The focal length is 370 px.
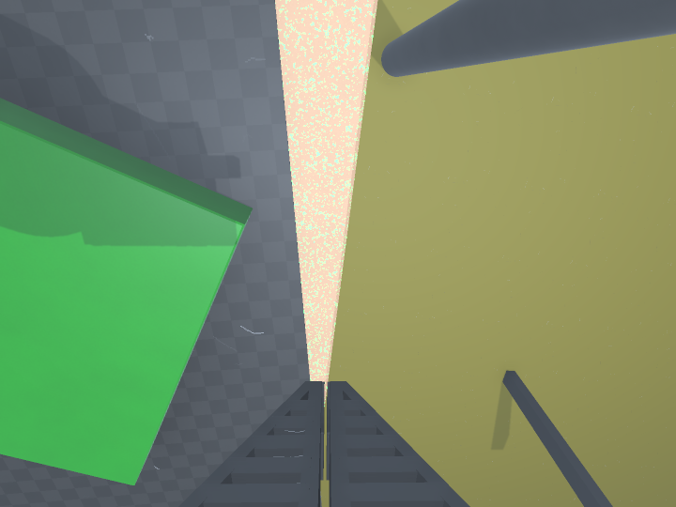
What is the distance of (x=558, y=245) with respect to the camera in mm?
1277

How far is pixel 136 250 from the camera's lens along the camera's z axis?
17.5cm

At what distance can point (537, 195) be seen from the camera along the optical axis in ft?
3.934

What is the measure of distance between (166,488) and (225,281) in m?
0.188

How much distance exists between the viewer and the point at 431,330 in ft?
4.552

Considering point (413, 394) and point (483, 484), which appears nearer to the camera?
point (413, 394)

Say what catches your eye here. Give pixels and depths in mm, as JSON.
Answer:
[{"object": "box", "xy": [98, 294], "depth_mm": 183}]

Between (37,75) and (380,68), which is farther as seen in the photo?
(380,68)

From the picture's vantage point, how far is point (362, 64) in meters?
0.177

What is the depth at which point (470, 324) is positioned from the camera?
1387mm

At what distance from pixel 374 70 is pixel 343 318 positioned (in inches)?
31.79

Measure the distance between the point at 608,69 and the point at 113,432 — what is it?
1.386m

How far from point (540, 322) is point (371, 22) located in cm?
148.9

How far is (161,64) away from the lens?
17.0cm

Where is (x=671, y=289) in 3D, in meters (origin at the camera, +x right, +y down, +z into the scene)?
(1.240, 0.134, 1.381)

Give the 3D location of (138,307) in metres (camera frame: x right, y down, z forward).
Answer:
(-0.101, 0.027, 0.188)

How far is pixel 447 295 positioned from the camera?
132.9 centimetres

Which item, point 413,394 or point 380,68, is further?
point 413,394
